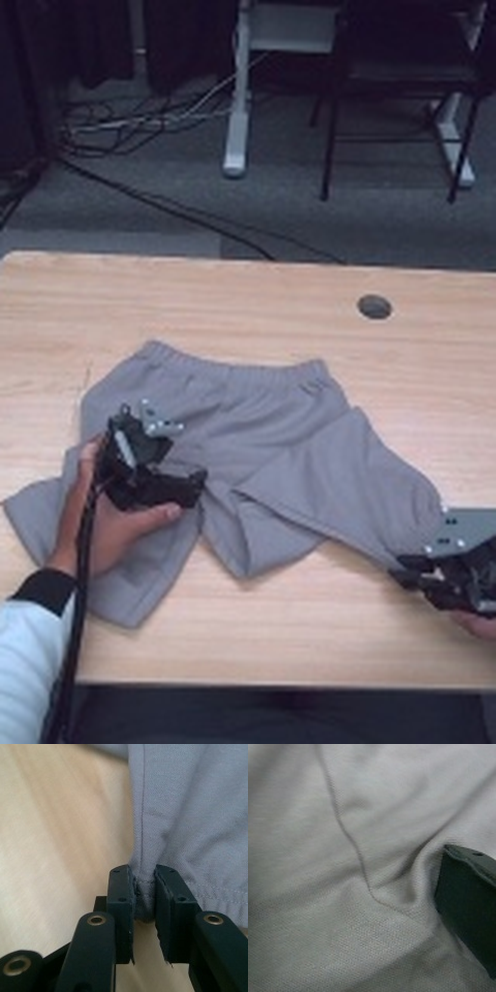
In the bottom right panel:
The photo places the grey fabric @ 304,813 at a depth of 117 millimetres.
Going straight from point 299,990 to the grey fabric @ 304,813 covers 71 millimetres.
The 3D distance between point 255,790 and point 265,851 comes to 25 millimetres.
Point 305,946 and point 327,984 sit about 15 millimetres from each other.
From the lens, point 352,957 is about 96 millimetres away.
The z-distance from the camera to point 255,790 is 105 millimetres.
